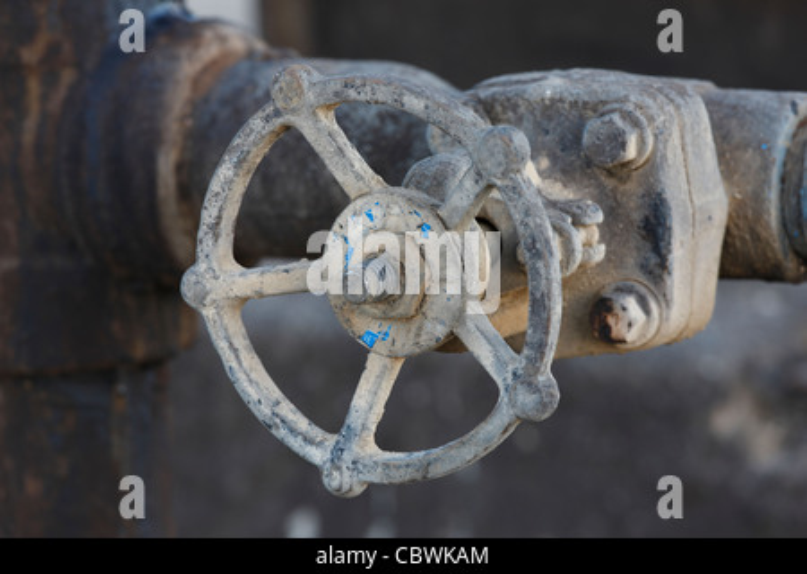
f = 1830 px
Question: How far does the valve handwheel lie from the point of view of this shot in cm?
Answer: 84.7

Question: From this vantage point, how far off is the handwheel hub in cm?
Answer: 83.5

Question: Length of the straight line joining the spot at (391, 307) and the valve handwheel located at (420, 316) in cm?
Answer: 1.4

Question: From where this photo was taken, how far away is the spot at (703, 268) in cm?
Answer: 92.5

Question: Straight-line distance, the spot at (104, 311) to the handwheel hub located at (397, 273) in cm?
Answer: 32.0

Question: what's the real distance the handwheel rim located at (251, 363) to the nut located at (626, 316)
Report lengths in cm.
Answer: 18.5

